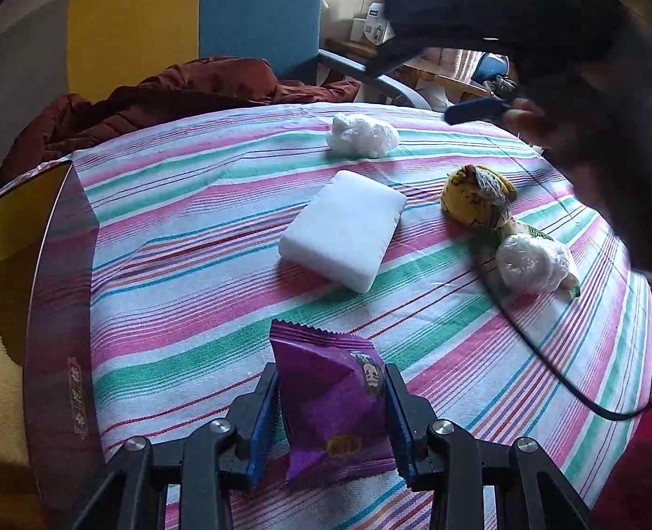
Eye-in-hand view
Input: Pixel 242,442 is how far from the camera? Tell me briefly.
Output: Pixel 242,442 lies at roughly 6.6 cm from the camera.
Input: Estimate, in the real 3D scene, the distance from pixel 330,194 to the striped tablecloth at pixel 166,257. Reply in plain English. Don't guess: give "absent" if it isn't shown.
Output: Straight-line distance, pixel 330,194 to the striped tablecloth at pixel 166,257: 11.2 cm.
Input: At which pixel can you see the purple snack packet, and how far away, in centimetres? Don't guess: give "absent" if it isn't shown.
Output: 332,403, 9.5 cm
Input: Given pixel 331,496 and the white plastic wad at pixel 363,135, return the one farther from the camera. Answer in a sentence. Don't guess: give "absent" if it isn't shown.
Output: Comparing the white plastic wad at pixel 363,135 and pixel 331,496, the more distant object is the white plastic wad at pixel 363,135.
Input: is pixel 527,432 further away than 20 cm from cam
Answer yes or no.
Output: No
Input: Do you see a yellow wrapped ball anywhere? Answer yes or no.
Output: Yes
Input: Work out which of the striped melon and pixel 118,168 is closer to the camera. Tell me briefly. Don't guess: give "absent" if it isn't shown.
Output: absent
